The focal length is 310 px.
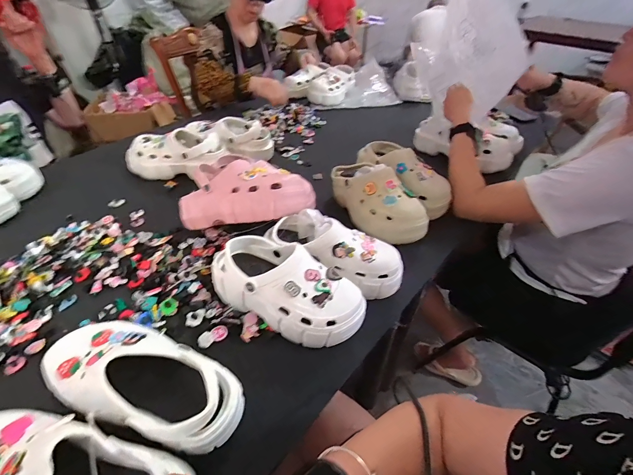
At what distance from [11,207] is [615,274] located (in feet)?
4.52

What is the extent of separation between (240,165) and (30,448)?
0.48 metres

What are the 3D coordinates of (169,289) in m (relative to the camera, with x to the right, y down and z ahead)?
(-0.252, 0.089, 0.535)

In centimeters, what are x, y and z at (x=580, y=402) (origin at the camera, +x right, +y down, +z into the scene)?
(98.8, 61.8, 116.9)

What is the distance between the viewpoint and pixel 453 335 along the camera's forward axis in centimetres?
126.3

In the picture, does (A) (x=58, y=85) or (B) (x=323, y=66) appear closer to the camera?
(A) (x=58, y=85)

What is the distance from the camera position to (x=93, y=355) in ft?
1.23

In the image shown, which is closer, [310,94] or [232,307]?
[232,307]

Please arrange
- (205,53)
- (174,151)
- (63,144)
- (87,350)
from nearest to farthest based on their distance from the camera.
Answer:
(87,350)
(174,151)
(205,53)
(63,144)

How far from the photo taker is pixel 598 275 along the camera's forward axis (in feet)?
2.40

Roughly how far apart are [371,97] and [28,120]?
3.676 ft

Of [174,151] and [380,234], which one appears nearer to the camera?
[380,234]

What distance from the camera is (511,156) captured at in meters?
0.90

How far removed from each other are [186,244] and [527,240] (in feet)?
2.67

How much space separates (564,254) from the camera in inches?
28.01

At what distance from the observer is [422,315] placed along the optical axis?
50.32 inches

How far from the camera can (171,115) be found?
2.35m

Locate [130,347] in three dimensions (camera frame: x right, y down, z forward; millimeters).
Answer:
(-221, 130, 370)

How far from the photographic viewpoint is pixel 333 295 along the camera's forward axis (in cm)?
45.5

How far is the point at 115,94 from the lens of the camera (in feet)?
7.37

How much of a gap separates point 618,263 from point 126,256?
103.6cm

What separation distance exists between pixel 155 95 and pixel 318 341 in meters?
2.49

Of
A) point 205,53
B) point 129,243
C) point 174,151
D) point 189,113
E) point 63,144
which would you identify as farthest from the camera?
point 63,144
